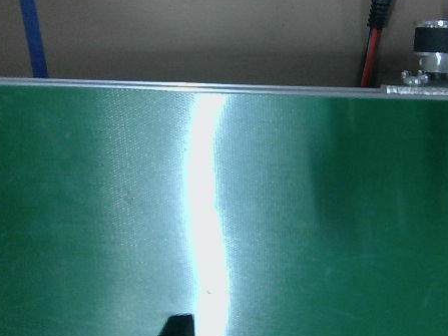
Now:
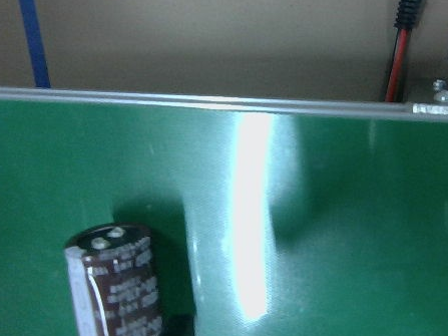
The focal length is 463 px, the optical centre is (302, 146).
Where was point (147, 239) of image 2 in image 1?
moved
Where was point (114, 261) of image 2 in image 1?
moved
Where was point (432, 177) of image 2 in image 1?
[403, 146]
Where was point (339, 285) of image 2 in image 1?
[326, 242]
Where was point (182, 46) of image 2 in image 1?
[177, 43]
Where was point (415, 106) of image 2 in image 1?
[388, 88]
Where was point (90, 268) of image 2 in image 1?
moved
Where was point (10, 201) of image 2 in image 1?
[24, 181]
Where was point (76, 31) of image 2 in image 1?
[76, 30]
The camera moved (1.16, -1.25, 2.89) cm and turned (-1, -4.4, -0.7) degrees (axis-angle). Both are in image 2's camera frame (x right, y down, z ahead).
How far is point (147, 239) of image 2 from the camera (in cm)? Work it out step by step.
In image 1: it moved, so can't triangulate
Estimated depth ~ 17.4 cm
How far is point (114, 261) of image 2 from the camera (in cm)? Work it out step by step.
In image 1: it moved, so can't triangulate
Estimated depth ~ 16.5 cm
